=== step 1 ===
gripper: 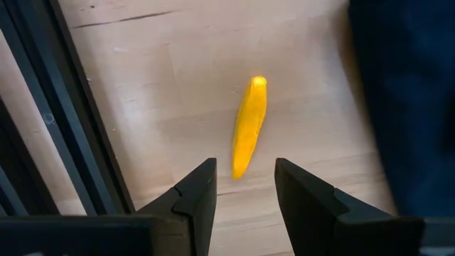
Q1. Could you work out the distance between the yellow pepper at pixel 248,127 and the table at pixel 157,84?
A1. 6.0 cm

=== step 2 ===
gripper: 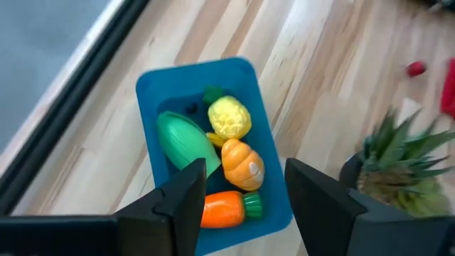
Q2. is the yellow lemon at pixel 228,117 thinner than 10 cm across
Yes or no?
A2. yes

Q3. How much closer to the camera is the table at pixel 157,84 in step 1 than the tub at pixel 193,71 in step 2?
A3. 11.5 cm

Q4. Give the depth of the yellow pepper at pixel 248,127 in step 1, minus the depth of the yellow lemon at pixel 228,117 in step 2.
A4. -11.7 cm

